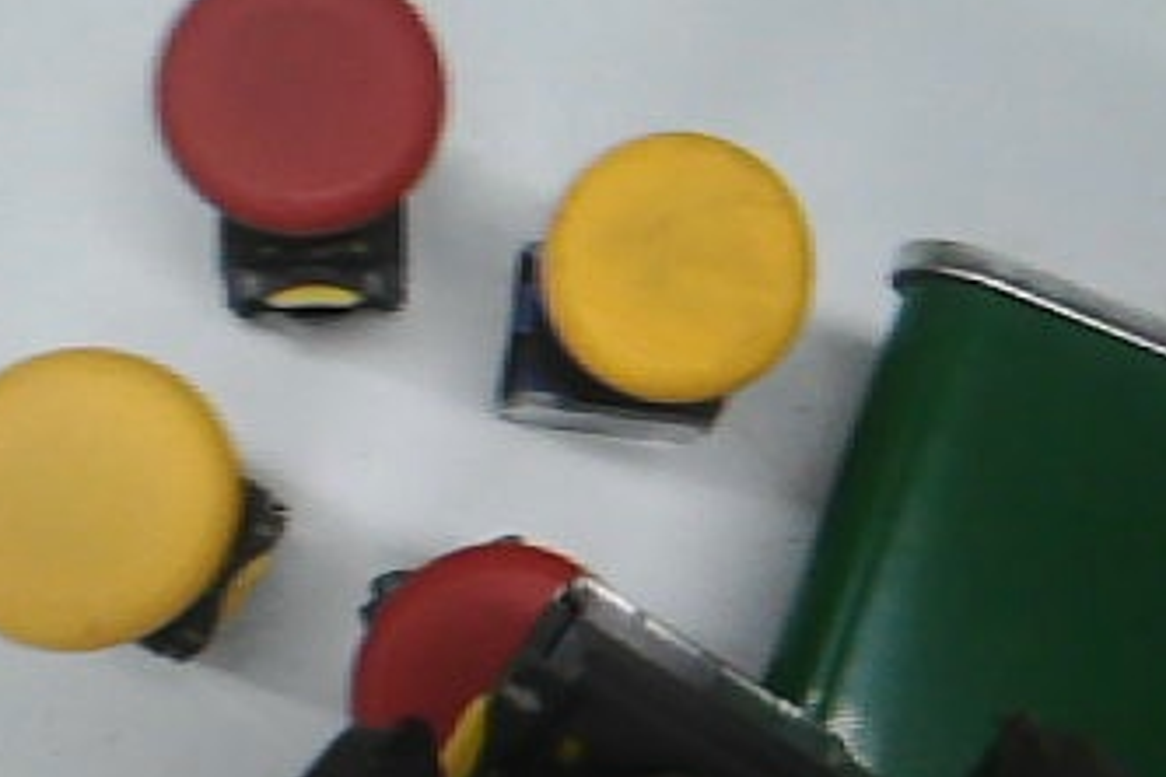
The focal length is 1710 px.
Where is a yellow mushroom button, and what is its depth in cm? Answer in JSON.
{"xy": [677, 253], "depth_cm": 23.4}
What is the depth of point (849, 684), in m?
0.238
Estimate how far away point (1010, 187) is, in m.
0.327
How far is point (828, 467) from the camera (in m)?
0.312
